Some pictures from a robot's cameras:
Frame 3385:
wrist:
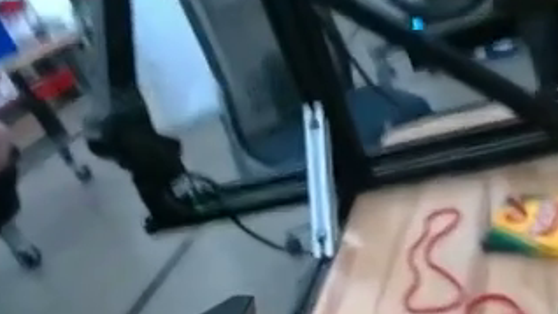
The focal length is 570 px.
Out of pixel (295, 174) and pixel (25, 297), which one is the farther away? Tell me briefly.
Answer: It's pixel (25, 297).
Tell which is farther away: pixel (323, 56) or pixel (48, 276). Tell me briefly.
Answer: Pixel (48, 276) is the more distant one.
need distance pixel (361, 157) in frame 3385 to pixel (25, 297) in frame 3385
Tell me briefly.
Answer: Just about 2.83 metres.
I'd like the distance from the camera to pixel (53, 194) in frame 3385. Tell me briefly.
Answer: About 4.44 metres from the camera.
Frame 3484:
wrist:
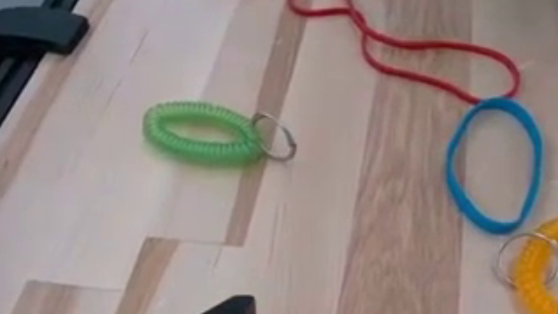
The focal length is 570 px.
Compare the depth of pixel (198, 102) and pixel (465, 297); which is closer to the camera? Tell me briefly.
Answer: Pixel (465, 297) is nearer.
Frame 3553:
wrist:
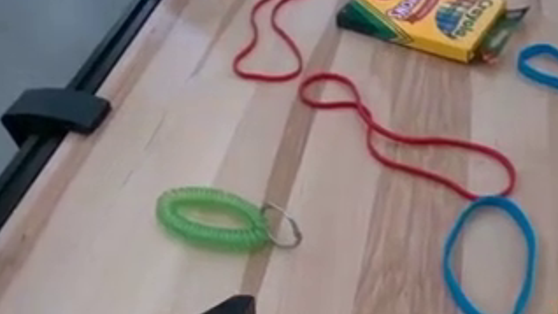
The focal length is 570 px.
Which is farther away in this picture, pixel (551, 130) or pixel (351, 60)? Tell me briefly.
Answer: Pixel (351, 60) is the more distant one.
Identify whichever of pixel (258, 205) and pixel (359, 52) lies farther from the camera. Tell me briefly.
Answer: Pixel (359, 52).
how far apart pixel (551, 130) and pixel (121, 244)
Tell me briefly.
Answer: The distance is about 0.24 metres.
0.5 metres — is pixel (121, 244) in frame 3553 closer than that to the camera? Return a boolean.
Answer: True
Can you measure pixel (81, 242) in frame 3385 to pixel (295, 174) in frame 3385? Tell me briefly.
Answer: Somewhere around 2.95 metres.
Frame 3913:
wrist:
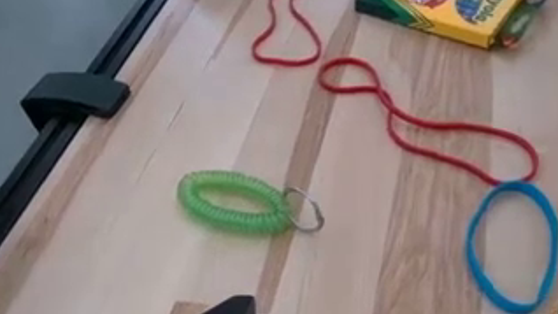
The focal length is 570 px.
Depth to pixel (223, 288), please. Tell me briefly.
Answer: Roughly 0.26 metres from the viewpoint.
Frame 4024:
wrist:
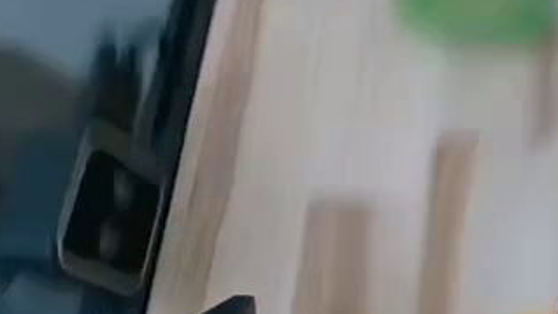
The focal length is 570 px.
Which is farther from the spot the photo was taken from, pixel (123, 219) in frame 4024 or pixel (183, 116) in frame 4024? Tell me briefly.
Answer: That would be pixel (183, 116) in frame 4024.
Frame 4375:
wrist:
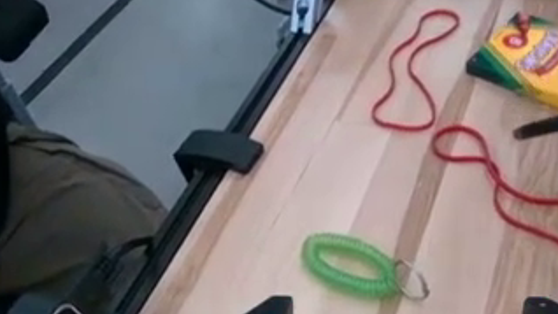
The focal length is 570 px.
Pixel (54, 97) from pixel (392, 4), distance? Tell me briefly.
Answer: My estimate is 1.79 metres.
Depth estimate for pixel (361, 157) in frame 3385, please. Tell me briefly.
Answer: Looks like 0.60 metres.
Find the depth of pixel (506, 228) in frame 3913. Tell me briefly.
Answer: It's roughly 0.26 metres from the lens.
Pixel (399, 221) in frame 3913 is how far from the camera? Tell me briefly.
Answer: I'd say 0.27 metres.
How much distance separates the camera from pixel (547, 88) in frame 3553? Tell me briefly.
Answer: Pixel (547, 88) in frame 3553 sits about 0.33 metres away.
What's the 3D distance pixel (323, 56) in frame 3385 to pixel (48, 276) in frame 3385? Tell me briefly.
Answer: My estimate is 2.91 metres.
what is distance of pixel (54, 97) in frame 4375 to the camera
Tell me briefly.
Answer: Pixel (54, 97) in frame 4375 sits about 2.08 metres away.
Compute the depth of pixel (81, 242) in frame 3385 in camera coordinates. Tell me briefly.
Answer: I'd say 3.36 metres.
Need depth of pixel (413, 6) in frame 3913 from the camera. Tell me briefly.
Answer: It's about 0.37 metres away.
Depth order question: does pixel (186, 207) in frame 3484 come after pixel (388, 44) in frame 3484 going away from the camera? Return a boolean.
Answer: False
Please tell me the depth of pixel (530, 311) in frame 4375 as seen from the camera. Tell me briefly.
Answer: The depth is 0.10 metres.
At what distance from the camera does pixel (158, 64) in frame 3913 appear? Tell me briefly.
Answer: 0.38 metres.
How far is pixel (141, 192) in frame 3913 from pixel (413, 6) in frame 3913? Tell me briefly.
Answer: I get 0.21 metres.
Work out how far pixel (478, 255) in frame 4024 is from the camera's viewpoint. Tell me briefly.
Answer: 0.18 metres.
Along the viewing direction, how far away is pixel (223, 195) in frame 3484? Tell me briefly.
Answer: I'd estimate 0.26 metres.
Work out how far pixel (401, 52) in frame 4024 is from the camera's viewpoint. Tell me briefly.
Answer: Looks like 0.22 metres.
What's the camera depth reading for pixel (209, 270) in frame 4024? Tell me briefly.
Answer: About 0.21 metres.
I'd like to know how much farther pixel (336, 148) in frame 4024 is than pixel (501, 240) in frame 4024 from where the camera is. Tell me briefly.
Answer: Around 0.03 metres deeper.
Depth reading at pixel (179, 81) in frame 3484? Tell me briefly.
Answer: I'd say 0.31 metres.
